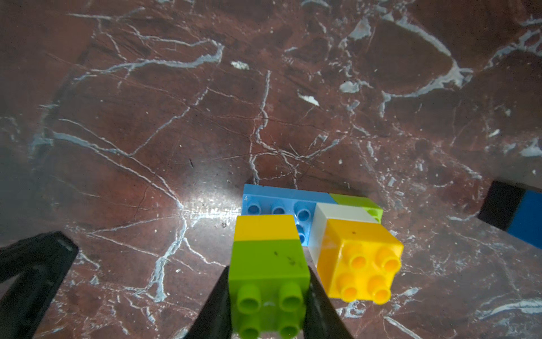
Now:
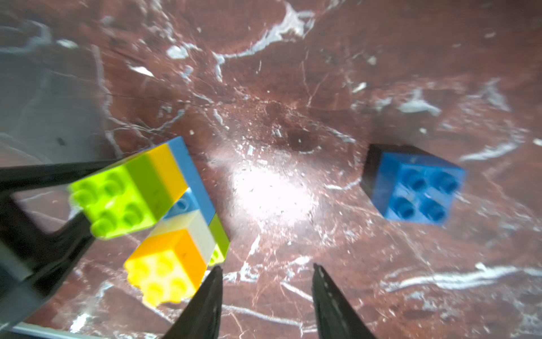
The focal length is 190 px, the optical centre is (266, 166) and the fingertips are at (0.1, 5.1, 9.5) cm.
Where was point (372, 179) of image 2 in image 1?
[490, 212]
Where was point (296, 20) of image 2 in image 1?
[458, 74]
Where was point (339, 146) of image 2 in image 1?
[468, 181]
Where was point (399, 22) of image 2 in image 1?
[533, 85]
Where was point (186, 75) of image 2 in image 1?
[352, 108]
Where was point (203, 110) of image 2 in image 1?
[358, 142]
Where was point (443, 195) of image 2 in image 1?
out of view
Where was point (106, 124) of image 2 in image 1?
[252, 148]
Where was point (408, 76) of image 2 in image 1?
[531, 127]
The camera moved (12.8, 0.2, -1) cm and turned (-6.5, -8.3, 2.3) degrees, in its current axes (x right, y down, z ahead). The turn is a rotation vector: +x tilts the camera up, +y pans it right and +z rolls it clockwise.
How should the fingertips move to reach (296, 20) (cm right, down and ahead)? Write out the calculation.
Match in image 1: (458, 74)
Lens distortion: small
Without the rotation = (458, 74) rotated by (6.5, 8.3, -2.3) degrees = (538, 13)
Shift in x = 538 - 296 = 242 px
Pixels from centre = 538 - 266 = 272 px
Depth = (focal length · move right - pixels from centre · move ahead) / shift = (190 · 12.8 - 272 · (-1)) / 242 = (2432 - (-272)) / 242 = 2704 / 242 = 11.2 cm
Right of the camera ≈ 1.8 cm
Down from the camera ≈ -8.0 cm
Offset = (right, down, depth) - fingertips = (1.8, -8.0, 11.2) - (0.1, 5.1, 9.5) = (1.7, -13.1, 1.7) cm
Between the fingers? no
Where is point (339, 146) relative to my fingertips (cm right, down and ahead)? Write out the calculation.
Match in image 1: (468, 181)
Lens distortion: small
Without the rotation = (468, 181) rotated by (6.5, 8.3, -2.3) degrees = (538, 150)
Shift in x = 538 - 339 = 199 px
Pixels from centre = 538 - 266 = 272 px
Depth = (focal length · move right - pixels from centre · move ahead) / shift = (190 · 12.8 - 272 · (-1)) / 199 = (2432 - (-272)) / 199 = 2704 / 199 = 13.6 cm
Right of the camera = (x - centre x) · depth / focal length = (339 - 266) · 13.6 / 190 = 5.2 cm
Down from the camera = (y - centre y) · depth / focal length = (146 - 166) · 13.6 / 190 = -1.4 cm
Offset = (right, down, depth) - fingertips = (5.2, -1.4, 13.6) - (0.1, 5.1, 9.5) = (5.1, -6.5, 4.1) cm
Between the fingers? no
